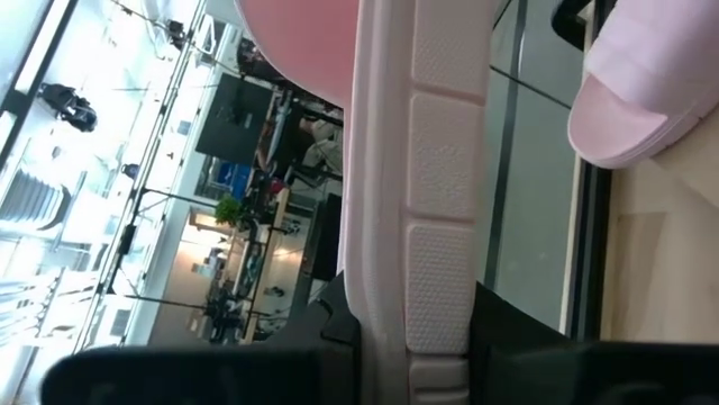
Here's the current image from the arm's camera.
Prompt: Which sits in front relative to the camera, the sole seen at [438, 259] or pixel [279, 123]?
Response: sole seen at [438, 259]

Prompt: How far back from the lens is pixel [305, 206]? Answer in centimetres.
Response: 300.9

Prompt: In this picture, how far from the camera is pixel [453, 201]? Answer in centimetres.
Response: 6.8

Prompt: Work out how far pixel [63, 381] is from the camera's viewpoint. Answer in centimetres.
Response: 3.6

Prompt: How far off is pixel [448, 151] from whoever took this picture? Answer in centimetres.
Response: 6.8

Prompt: I'd like the distance from the camera to pixel [396, 77]. Answer in centimetres.
Response: 6.7

Prompt: Camera-to-pixel [318, 270] range? Answer in centimetres.
Response: 258.0

Prompt: Pixel [305, 206] from the sole seen at [438, 259], distance? Answer in centimetres.
Response: 298.3

